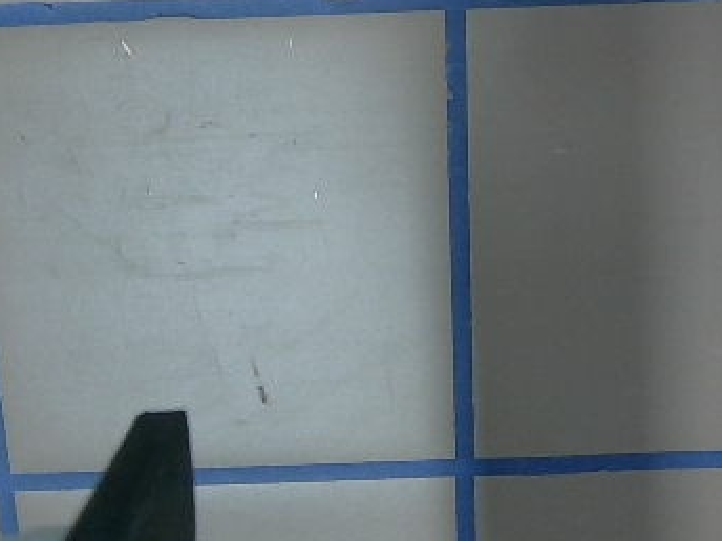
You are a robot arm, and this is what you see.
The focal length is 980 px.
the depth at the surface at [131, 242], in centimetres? The depth is 48.6 centimetres.
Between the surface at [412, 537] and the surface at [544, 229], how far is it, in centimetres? 17.9 centimetres or so.
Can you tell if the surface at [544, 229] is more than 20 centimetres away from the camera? Yes
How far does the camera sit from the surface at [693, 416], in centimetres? I'd estimate 50.0 centimetres.
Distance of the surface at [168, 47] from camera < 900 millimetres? Yes
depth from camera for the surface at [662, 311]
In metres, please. It's roughly 0.484 metres from the lens.
